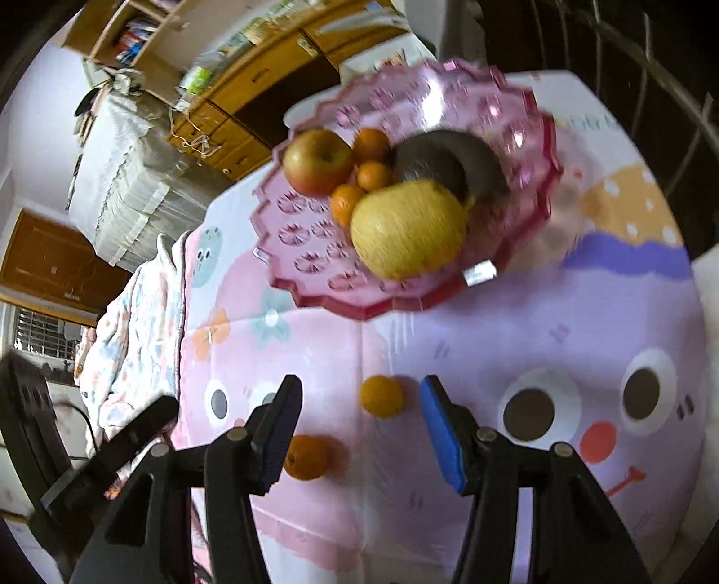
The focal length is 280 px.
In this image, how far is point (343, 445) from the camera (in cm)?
22.4

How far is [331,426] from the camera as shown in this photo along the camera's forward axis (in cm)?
23.3

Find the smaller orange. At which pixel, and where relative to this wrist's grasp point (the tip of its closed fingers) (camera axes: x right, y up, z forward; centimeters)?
(382, 396), offset (1.4, -2.6, 6.1)

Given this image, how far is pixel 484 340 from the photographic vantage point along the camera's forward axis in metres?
0.188

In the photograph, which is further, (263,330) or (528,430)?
(263,330)

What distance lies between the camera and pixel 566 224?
6.62 inches

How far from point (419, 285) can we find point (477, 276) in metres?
0.036

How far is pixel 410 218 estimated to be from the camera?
0.134 m

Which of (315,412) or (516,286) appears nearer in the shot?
(516,286)

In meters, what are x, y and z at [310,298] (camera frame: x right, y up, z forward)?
(-0.034, 0.008, 0.185)

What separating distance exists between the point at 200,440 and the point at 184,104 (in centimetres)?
143.1

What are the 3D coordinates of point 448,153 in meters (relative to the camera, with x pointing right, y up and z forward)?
(0.068, 0.121, 0.181)

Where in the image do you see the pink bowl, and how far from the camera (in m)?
(315,252), 0.235 m

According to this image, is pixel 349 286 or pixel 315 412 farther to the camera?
pixel 315 412

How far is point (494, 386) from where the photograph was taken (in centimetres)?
17.7

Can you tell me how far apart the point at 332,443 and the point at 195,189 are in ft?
4.868

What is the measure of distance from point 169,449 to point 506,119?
288 mm

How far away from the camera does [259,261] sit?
0.331 m

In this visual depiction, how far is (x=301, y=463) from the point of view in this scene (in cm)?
20.1
